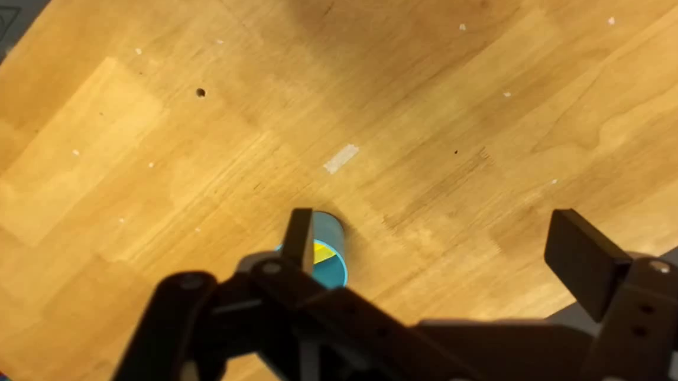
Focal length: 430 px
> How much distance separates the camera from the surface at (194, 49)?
43.7 centimeters.
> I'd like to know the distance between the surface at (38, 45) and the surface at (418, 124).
39.4 centimeters.
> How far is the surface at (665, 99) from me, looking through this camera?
40.6 centimeters.
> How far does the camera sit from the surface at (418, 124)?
44.1 centimeters.
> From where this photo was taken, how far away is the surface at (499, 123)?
43.1 centimeters.
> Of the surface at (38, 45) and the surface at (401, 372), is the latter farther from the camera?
Nope.
